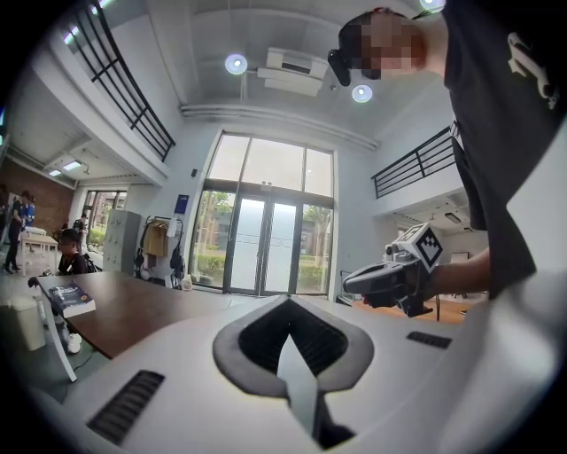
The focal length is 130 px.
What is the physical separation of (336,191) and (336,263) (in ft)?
6.40

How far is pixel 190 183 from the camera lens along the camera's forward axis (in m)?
2.74

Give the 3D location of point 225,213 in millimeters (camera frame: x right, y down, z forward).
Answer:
(-1519, -391, 3129)

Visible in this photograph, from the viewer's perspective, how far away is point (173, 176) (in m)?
2.67

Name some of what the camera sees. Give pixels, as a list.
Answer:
- table [123, 310]

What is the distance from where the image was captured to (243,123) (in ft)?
10.54

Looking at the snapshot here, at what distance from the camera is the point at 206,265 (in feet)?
9.46

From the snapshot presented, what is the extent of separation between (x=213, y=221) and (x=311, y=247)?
2.52m

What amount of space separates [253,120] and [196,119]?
1859mm

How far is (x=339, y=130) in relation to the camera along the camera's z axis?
3294 mm

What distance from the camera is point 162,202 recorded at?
253.7 cm

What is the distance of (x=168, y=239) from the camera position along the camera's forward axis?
96.26 inches

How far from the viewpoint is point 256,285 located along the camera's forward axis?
298.1 centimetres

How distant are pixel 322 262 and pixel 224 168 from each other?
11.904 feet

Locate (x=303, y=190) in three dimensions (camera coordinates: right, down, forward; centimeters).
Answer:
(44.9, -105.6, 353.5)
